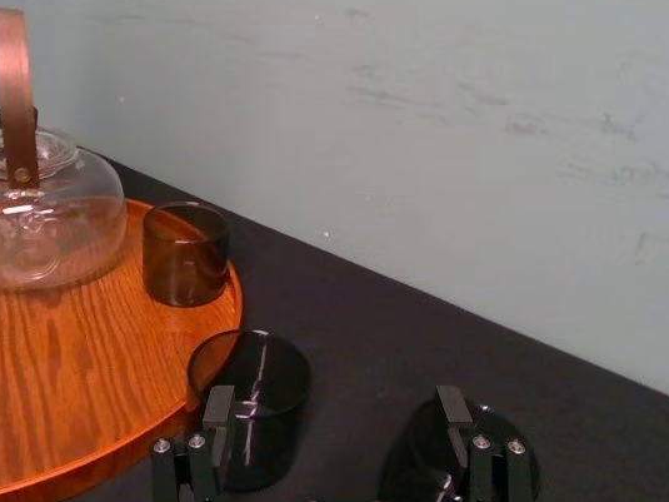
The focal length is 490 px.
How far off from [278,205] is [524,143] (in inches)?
9.76

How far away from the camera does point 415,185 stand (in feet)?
1.46

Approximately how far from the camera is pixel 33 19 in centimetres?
59.0

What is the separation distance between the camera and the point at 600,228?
39.0 centimetres

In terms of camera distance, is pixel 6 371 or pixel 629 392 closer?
pixel 6 371

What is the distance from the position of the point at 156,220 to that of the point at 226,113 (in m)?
0.18

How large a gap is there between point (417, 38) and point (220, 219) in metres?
0.22

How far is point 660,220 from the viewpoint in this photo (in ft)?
1.22

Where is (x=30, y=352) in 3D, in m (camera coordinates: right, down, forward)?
(-0.193, 0.064, 0.304)

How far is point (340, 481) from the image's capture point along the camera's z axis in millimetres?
272

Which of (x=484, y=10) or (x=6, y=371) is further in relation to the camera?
(x=484, y=10)

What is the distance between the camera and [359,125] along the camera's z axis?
44.9cm

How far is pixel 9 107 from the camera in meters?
0.29

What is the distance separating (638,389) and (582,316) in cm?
6.9

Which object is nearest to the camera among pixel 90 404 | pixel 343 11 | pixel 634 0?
pixel 90 404

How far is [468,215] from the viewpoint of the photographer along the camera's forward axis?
43.3cm

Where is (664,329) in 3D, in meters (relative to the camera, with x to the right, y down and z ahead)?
(0.261, 0.062, 0.395)

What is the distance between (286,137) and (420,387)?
0.27 metres

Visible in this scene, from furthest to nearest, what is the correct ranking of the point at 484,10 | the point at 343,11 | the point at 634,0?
the point at 343,11
the point at 484,10
the point at 634,0

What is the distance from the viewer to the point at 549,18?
1.171 ft

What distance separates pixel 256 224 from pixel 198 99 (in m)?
0.15

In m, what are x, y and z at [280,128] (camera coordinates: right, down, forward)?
(-0.053, -0.121, 0.487)

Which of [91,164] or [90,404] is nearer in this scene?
[90,404]
